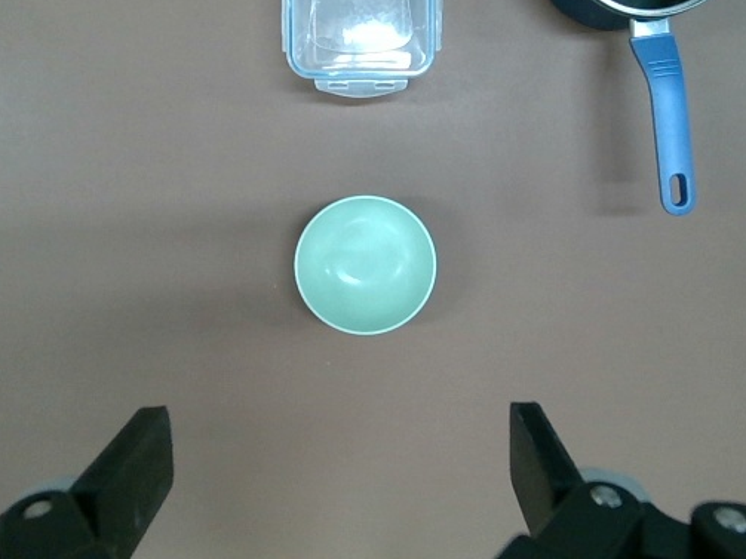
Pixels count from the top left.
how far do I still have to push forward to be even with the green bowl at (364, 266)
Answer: 432 mm
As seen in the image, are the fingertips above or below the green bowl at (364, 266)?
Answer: below
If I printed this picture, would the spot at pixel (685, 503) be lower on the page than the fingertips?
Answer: yes
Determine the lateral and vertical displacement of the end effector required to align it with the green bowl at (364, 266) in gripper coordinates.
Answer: left: 1 mm; down: 54 mm
